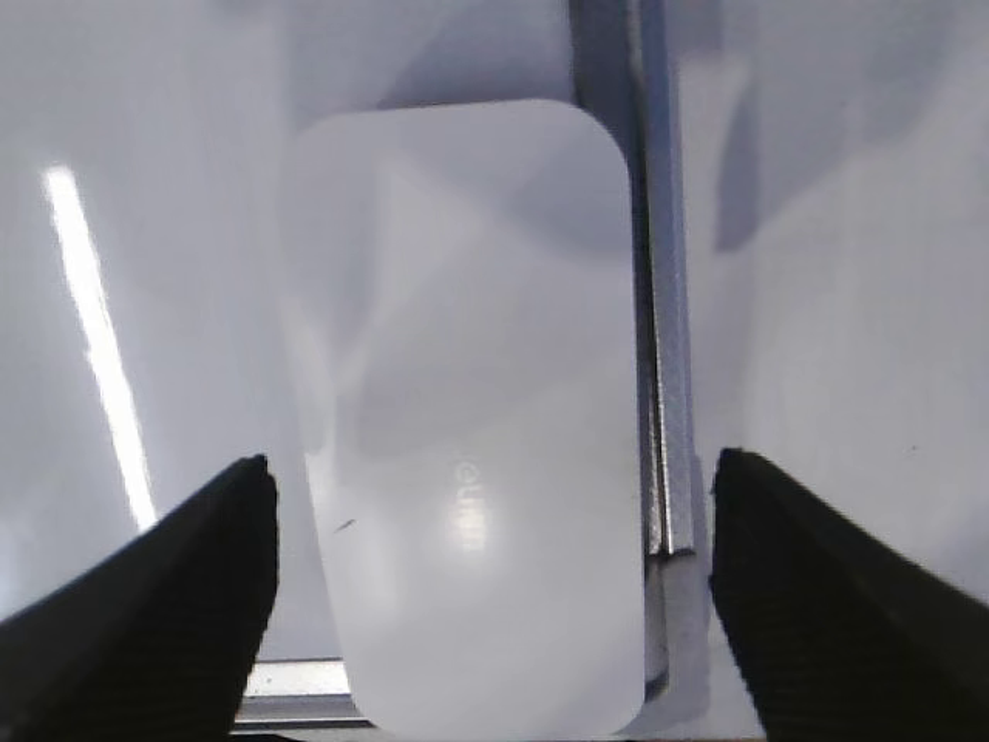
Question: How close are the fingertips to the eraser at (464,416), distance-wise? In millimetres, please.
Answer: about 19 mm

